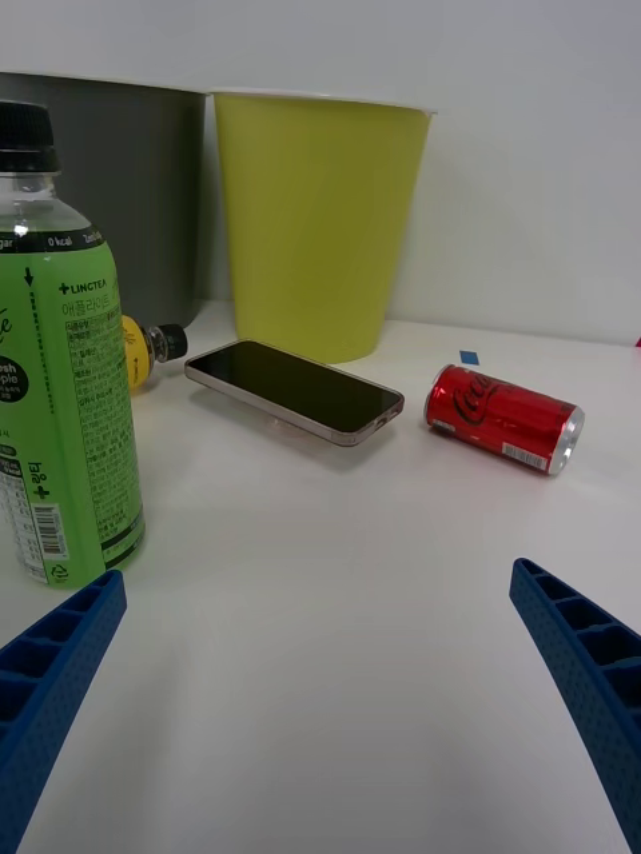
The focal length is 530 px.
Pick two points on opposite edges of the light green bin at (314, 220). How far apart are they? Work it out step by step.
Physical size ≈ 17.1 cm
Opposite edges: (226, 223), (403, 238)
Size in pixels = sqrt((403 - 226)^2 + (238 - 223)^2) = 178 px
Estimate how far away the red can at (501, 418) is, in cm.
39.0
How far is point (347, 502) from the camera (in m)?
0.337
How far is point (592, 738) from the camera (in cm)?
10.1
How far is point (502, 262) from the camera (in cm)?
62.3
